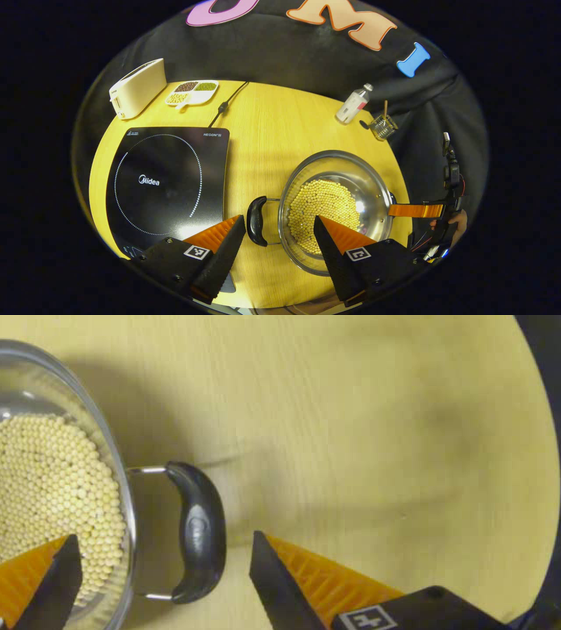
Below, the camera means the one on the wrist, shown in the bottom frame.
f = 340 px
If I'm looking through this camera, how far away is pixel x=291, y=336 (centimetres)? 22.6 centimetres.
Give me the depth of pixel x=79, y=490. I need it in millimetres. 216 millimetres.
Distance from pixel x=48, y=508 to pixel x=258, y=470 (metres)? 0.165 metres.
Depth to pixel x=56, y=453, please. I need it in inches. 8.6 inches.
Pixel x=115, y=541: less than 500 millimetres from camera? Yes.
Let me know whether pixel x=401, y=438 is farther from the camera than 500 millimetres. No.
